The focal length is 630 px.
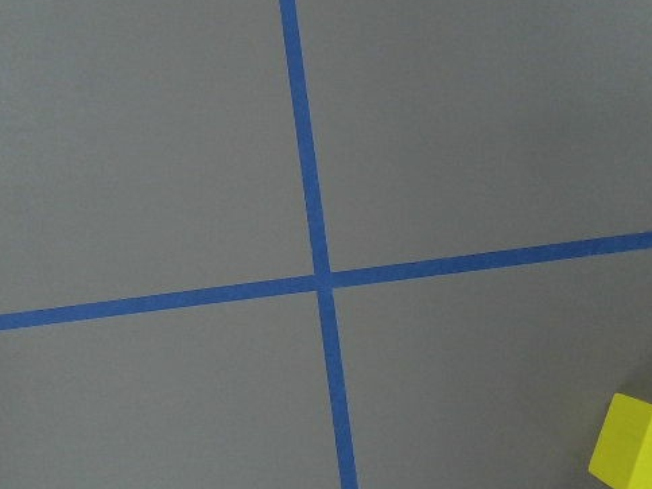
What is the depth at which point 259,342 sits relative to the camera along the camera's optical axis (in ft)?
1.263

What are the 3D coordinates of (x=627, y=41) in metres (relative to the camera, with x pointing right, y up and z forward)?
(0.182, 0.123, 0.394)

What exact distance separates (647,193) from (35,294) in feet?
1.258

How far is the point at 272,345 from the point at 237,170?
0.368 feet

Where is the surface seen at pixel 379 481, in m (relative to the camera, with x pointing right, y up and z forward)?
(0.032, -0.144, 0.376)

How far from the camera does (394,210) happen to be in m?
0.389

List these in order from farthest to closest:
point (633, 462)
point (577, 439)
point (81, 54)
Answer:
point (81, 54)
point (577, 439)
point (633, 462)

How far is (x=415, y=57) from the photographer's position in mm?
397

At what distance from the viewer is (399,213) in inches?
15.32

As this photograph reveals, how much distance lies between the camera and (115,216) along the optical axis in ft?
1.293

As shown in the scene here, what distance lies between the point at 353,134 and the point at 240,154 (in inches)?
2.84

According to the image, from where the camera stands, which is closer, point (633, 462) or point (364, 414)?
point (633, 462)

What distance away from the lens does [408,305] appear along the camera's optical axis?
1.261 feet

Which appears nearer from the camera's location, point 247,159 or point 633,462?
point 633,462

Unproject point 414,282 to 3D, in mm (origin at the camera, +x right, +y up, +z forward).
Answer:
(54, -23, 385)

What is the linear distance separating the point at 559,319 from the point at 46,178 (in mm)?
333

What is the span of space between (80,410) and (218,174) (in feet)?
0.569

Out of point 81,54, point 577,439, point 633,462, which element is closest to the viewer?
point 633,462

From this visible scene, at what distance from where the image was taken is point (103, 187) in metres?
0.396

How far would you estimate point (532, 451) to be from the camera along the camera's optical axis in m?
0.375

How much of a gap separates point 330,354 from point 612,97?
0.231 metres

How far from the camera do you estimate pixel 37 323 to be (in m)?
0.390

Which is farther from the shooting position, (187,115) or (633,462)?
(187,115)
